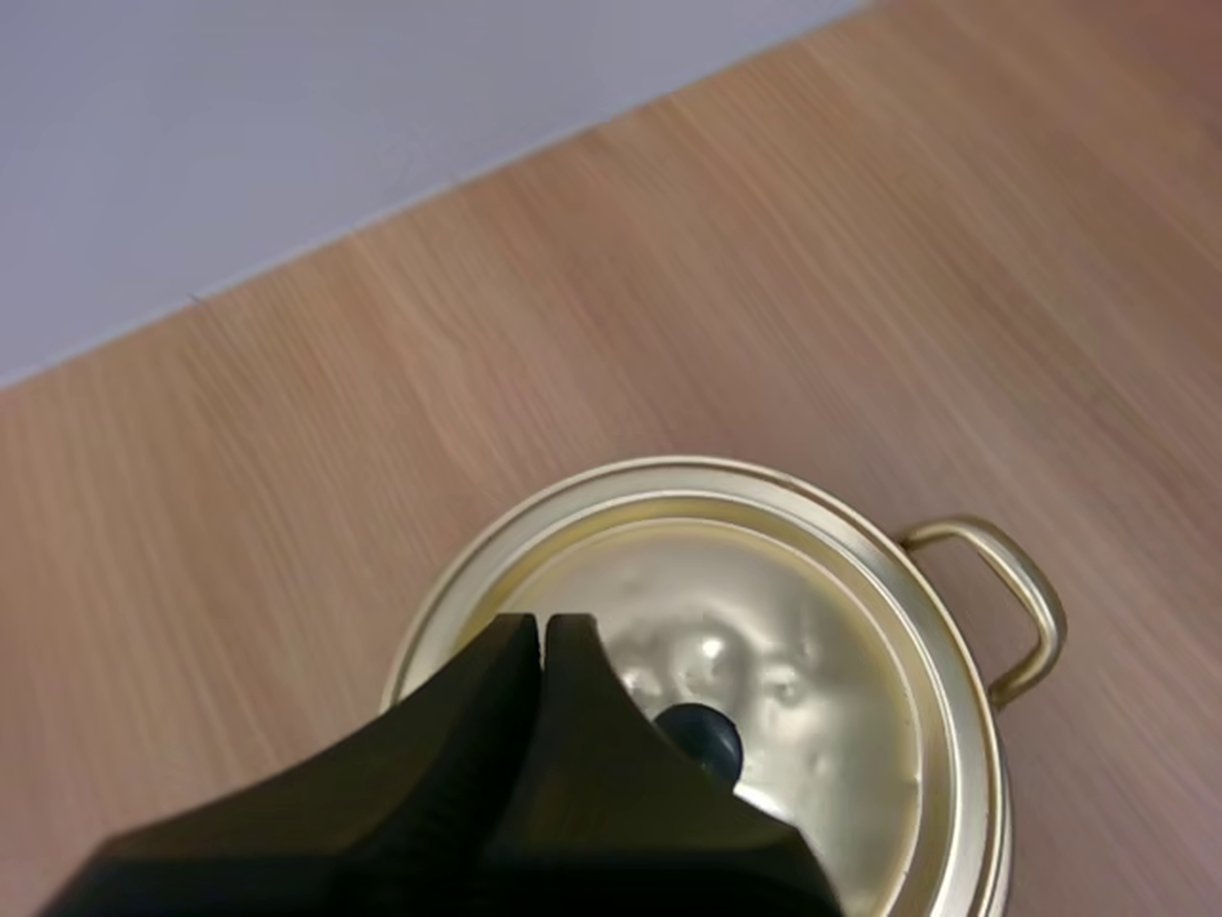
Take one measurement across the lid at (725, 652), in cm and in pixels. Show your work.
True size ≈ 16.2 cm
Edges: (478, 538), (1000, 779)
Size in the image = sqrt((1000 - 478)^2 + (779 - 538)^2) = 575 px
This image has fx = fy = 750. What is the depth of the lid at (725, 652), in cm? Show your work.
Distance from the camera = focal length * true size / size in the image = 750 * 16.2 / 575 = 21.1 cm
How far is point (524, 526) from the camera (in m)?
0.23
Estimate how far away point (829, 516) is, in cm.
22.8
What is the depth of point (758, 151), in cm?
38.1
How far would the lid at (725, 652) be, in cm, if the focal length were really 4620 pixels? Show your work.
Distance from the camera = focal length * true size / size in the image = 4620 * 16.2 / 575 = 130.2 cm
